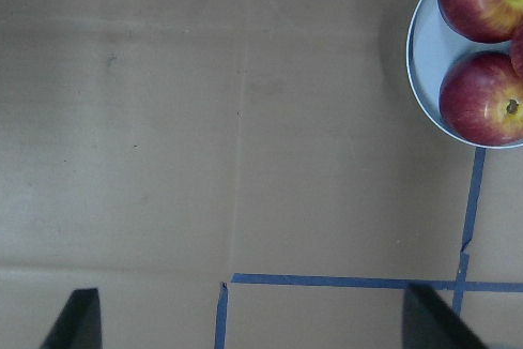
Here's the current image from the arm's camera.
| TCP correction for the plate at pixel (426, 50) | Right 18.2 cm / up 9.3 cm |
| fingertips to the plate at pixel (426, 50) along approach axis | 30.0 cm |
